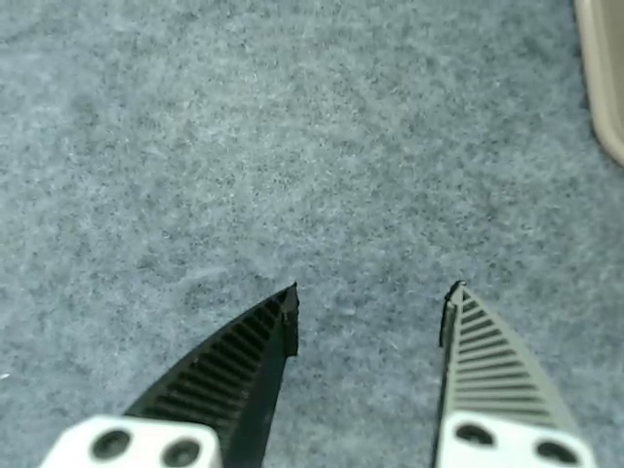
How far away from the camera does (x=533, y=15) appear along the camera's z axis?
0.438 ft

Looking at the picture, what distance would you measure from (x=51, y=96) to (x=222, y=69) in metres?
0.062

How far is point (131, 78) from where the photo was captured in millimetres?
151

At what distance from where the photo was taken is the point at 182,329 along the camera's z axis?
0.137 metres

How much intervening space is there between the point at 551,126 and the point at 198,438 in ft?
0.405

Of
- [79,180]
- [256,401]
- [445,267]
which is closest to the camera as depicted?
[256,401]

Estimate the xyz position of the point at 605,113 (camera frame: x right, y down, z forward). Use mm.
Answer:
(84, -33, 124)

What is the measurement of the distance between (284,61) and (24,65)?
0.095 metres

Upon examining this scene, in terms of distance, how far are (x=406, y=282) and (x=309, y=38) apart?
8.4cm

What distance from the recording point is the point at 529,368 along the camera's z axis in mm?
100

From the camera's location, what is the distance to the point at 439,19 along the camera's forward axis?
0.138m

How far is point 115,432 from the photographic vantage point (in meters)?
0.073

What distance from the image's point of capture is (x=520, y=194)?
128 mm

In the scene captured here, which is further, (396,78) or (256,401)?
(396,78)

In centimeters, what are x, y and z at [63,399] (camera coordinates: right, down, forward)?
(-7.8, 5.3, 14.0)

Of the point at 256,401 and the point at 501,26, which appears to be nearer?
the point at 256,401

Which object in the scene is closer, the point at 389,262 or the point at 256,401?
the point at 256,401

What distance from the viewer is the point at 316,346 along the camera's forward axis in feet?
0.428

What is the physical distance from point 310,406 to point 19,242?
0.364 ft

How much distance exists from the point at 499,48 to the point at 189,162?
0.336 feet

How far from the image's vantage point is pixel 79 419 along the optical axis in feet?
0.453

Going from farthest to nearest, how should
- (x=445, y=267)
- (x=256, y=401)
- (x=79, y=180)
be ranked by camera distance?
(x=79, y=180) → (x=445, y=267) → (x=256, y=401)

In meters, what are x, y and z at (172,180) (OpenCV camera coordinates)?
(-0.045, -0.017, 0.144)
